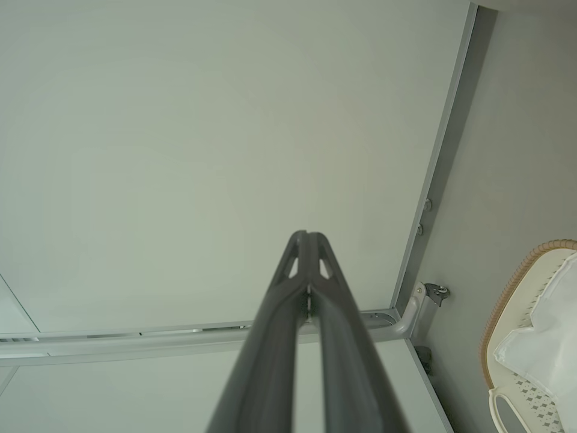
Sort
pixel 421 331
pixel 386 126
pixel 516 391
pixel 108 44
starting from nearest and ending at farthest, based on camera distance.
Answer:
pixel 516 391
pixel 108 44
pixel 386 126
pixel 421 331

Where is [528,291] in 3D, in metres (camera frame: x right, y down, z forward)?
(0.349, 0.109, 0.411)

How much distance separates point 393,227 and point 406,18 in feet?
1.666

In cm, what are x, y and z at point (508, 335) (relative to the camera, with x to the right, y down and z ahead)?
(35.2, 19.1, 45.4)

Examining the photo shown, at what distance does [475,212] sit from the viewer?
0.691m

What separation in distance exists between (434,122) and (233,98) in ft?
1.533

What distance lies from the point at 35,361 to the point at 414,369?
3.498 ft

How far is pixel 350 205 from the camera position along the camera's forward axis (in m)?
0.796

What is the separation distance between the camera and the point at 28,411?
0.707 m

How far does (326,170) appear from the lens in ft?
2.421

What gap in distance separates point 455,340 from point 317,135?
2.166 feet

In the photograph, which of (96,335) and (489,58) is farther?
(96,335)

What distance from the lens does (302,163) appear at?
72.4cm

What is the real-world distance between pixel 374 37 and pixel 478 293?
24.46 inches

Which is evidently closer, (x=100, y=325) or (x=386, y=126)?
(x=386, y=126)

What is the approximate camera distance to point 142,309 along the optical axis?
3.077 feet

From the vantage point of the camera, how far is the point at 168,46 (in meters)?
0.580

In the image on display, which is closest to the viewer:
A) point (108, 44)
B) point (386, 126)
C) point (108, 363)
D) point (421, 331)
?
point (108, 44)

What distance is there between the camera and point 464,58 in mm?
612

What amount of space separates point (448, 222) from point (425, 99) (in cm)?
34.3

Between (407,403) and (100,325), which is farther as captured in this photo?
(100,325)

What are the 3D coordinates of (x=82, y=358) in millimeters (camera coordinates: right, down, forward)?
(-581, 401, 834)

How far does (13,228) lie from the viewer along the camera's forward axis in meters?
0.743
